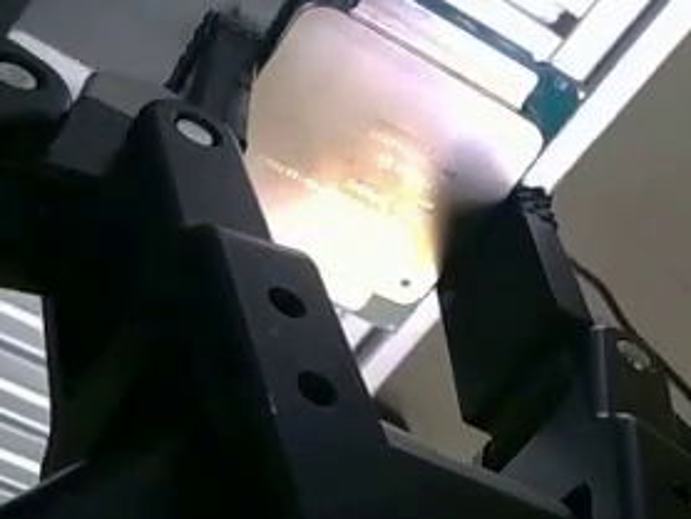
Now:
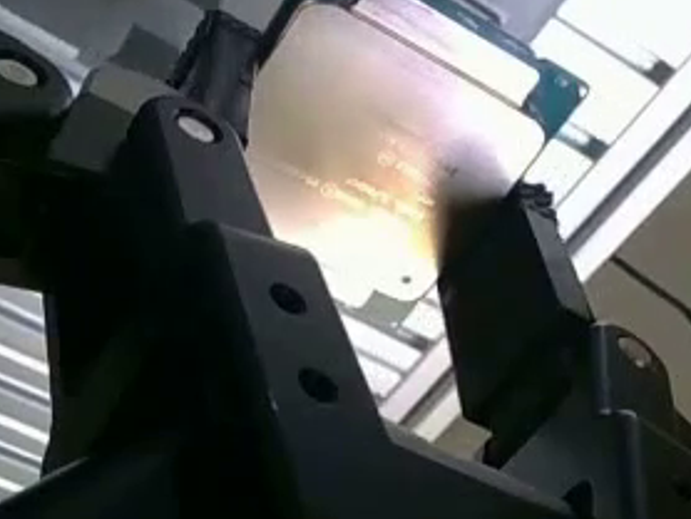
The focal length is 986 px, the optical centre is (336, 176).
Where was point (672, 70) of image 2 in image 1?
[576, 22]
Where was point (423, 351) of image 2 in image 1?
hidden
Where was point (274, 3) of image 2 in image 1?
out of view
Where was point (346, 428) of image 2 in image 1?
on the gripper
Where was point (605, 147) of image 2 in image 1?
hidden
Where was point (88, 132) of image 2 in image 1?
on the gripper
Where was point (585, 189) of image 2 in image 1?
hidden
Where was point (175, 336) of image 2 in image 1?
on the gripper
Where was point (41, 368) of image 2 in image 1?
out of view
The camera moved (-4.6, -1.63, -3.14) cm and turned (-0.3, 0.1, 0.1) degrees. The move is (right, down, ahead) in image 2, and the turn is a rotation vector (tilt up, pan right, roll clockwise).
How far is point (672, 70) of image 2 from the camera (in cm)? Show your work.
Same point in image 1: (576, 22)
Lens distortion: small
With the camera's turn undone = (576, 22) rotated by (0.3, -0.1, -0.1) degrees = (574, 16)
Shift in x = 574 - 672 = -98 px
Pixels from centre = 574 - 336 = 238 px
Depth = (focal length * move right - pixels from centre * move ahead) / shift = (986 * (-4.6) - 238 * (-3.14)) / (-98) = (-4535.6 - (-747.32)) / (-98) = -3788.28 / (-98) = 38.7 cm
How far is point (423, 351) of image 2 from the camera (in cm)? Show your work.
Same point in image 1: hidden, so can't triangulate
Estimated depth ≈ 44.8 cm
